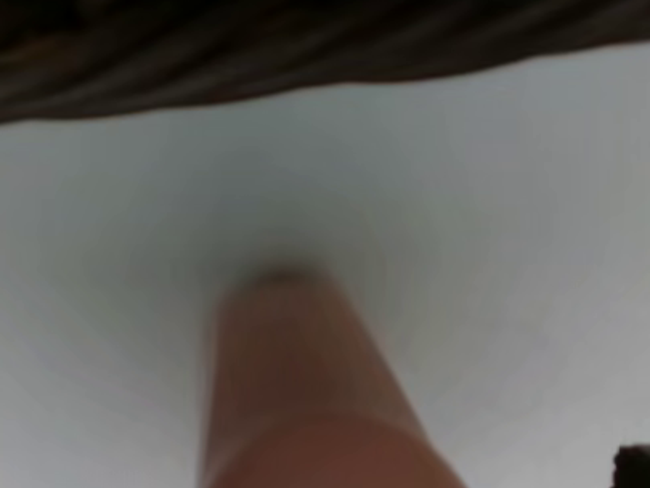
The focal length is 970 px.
camera-to-point (151, 334) distance (cm) ... 17.5
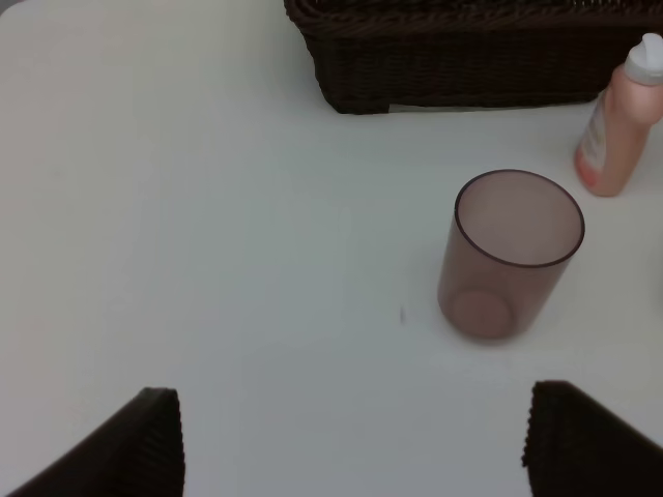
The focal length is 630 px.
camera-to-point (82, 420) distance (cm) ... 37.1
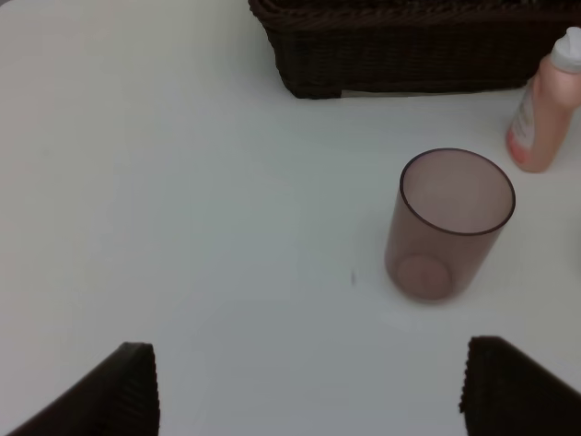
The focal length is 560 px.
camera-to-point (563, 89) distance (cm) ... 41.4
